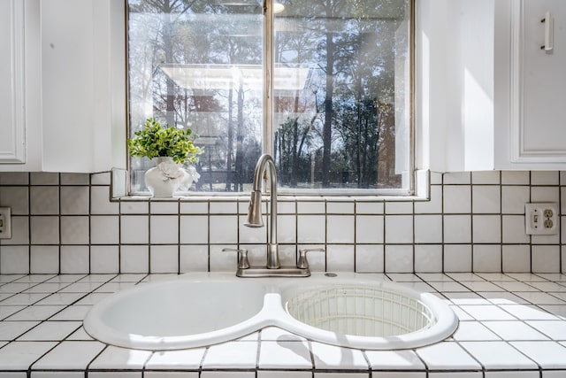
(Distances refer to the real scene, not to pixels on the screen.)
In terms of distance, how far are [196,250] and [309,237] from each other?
424mm

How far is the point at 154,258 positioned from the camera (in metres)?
1.23

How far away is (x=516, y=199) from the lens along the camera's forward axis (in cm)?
125

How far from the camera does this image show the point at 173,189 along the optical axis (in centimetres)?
127

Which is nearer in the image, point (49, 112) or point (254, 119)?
point (49, 112)

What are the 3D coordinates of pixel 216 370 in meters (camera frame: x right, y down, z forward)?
(-0.13, 0.34, 0.62)

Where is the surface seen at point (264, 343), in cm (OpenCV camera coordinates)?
(-4, 32, 70)

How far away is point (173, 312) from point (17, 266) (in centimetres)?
66

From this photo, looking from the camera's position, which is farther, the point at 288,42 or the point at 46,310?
the point at 288,42

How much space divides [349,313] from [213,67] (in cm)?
109

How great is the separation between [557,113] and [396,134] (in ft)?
1.77

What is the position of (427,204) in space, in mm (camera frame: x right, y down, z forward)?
(546, 57, 1246)

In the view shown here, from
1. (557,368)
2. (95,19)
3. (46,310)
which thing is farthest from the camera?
(95,19)

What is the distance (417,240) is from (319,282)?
0.43 meters

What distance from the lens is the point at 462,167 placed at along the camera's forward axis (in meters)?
1.16

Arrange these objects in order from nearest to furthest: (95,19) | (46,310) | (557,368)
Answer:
(557,368) → (46,310) → (95,19)

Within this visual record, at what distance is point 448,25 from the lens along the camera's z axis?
125cm

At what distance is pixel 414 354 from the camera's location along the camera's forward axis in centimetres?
66

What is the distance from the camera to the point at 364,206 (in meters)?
1.24

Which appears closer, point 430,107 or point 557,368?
point 557,368

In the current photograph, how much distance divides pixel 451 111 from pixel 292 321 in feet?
3.16

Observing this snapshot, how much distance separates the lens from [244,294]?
1.09 metres

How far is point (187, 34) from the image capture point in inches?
54.1
